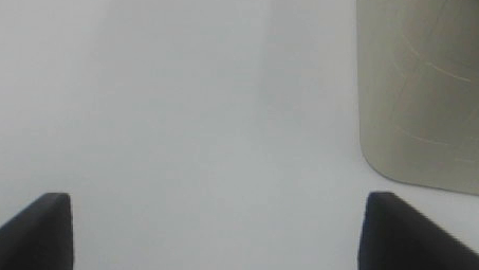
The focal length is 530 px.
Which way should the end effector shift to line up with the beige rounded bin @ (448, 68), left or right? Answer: That's right.
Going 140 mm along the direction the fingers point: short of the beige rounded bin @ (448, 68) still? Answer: yep
